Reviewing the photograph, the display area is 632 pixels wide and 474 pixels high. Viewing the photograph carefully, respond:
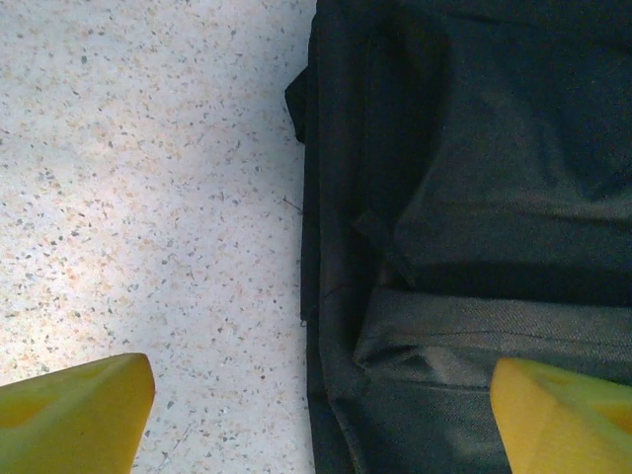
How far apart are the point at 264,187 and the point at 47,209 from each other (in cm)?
12.7

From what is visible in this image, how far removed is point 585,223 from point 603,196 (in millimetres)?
16

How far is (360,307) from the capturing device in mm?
195

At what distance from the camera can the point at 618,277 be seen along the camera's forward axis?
197 mm

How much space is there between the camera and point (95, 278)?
0.221m

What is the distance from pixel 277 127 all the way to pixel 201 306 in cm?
12.4

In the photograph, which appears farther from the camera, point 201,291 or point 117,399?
point 201,291

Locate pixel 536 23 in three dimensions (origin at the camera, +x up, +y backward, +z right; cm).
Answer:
(11.1, -19.7, 11.5)

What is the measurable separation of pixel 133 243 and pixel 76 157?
0.205 ft

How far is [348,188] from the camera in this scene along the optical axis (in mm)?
198

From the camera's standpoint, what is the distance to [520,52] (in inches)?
7.46

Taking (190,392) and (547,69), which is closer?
(547,69)

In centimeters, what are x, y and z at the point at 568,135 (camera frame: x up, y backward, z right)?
(4.8, -18.2, 12.1)

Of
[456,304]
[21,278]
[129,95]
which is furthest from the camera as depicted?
[129,95]

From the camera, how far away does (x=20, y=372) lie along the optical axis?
0.207 metres

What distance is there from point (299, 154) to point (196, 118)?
7.0cm

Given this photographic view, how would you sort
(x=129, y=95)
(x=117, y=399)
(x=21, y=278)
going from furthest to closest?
(x=129, y=95) → (x=21, y=278) → (x=117, y=399)

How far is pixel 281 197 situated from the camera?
24.8 centimetres

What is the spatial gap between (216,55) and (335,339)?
197 mm

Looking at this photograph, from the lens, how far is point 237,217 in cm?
24.1

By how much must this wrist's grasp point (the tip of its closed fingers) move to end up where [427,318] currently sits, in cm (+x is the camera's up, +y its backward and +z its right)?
(-0.5, -8.9, 5.2)

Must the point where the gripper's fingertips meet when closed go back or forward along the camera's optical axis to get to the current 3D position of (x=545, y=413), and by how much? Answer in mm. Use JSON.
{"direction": "back", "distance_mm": 20}

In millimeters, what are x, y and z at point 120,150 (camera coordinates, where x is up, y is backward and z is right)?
(53, -234, -119)

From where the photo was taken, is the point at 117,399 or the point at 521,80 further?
the point at 521,80

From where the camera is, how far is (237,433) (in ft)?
0.731

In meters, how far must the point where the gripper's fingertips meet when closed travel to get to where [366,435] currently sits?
0.121

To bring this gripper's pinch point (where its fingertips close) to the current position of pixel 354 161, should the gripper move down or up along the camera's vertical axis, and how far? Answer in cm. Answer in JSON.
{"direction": "up", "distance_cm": 7.3}
